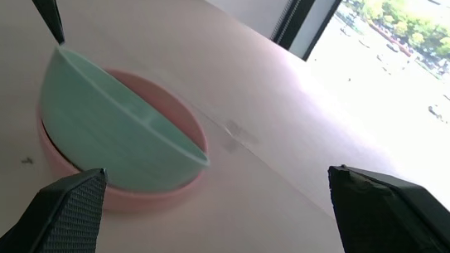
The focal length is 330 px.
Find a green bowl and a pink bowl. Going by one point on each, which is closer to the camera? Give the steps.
Green bowl: at (100, 124), depth: about 19.3 cm
Pink bowl: at (118, 200), depth: about 22.2 cm
Depths: 19.3 < 22.2
Closer to the camera: green bowl
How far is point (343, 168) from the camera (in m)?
0.090
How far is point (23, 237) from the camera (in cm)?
6.3
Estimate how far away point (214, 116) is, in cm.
39.3
